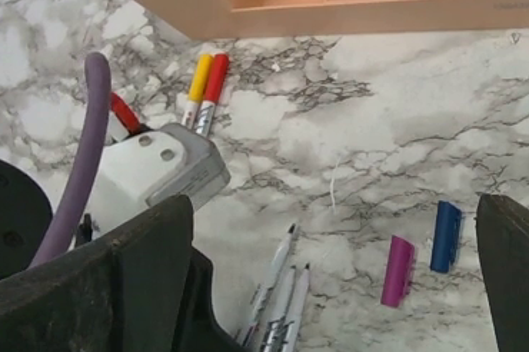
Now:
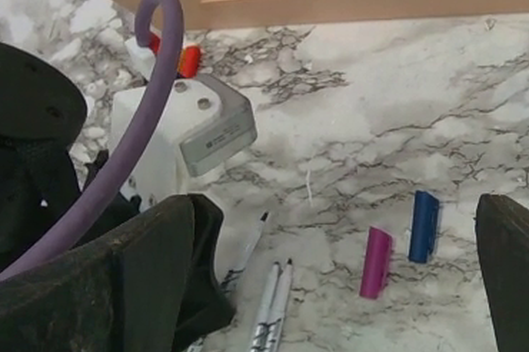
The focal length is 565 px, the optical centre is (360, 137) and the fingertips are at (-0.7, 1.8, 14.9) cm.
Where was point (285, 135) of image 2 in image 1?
[310, 143]
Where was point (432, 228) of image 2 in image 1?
[453, 238]
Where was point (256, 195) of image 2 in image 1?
[280, 201]
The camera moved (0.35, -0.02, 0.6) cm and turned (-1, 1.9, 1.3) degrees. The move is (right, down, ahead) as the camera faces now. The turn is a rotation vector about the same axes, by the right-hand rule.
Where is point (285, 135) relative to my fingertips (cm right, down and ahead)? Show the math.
Same point in image 1: (310, 143)
Lens distortion: small
Without the rotation = (310, 143) rotated by (1, -1.9, -1.3) degrees = (291, 134)
Shift in x = 291 - 285 = 6 px, too small to triangulate
Estimated depth ≈ 39.8 cm
Right of the camera = (x - centre x) × depth / focal length = (285 - 360) × 39.8 / 565 = -5.3 cm
Down from the camera = (y - centre y) × depth / focal length = (135 - 137) × 39.8 / 565 = -0.1 cm
Offset = (right, down, depth) - fingertips = (-5.3, -0.1, 39.8) - (-0.7, 1.8, 14.9) = (-4.6, -1.9, 24.9) cm
Is that point where the fingertips would close? no
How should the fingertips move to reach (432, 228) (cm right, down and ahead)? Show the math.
Same point in image 1: (453, 238)
Lens distortion: small
Without the rotation = (453, 238) rotated by (1, -1.9, -1.3) degrees = (436, 225)
Shift in x = 436 - 432 = 4 px, too small to triangulate
Estimated depth ≈ 33.1 cm
Right of the camera = (x - centre x) × depth / focal length = (432 - 360) × 33.1 / 565 = 4.2 cm
Down from the camera = (y - centre y) × depth / focal length = (228 - 137) × 33.1 / 565 = 5.3 cm
Offset = (right, down, depth) - fingertips = (4.2, 5.3, 33.1) - (-0.7, 1.8, 14.9) = (4.9, 3.5, 18.2) cm
Is that point where the fingertips would close? no
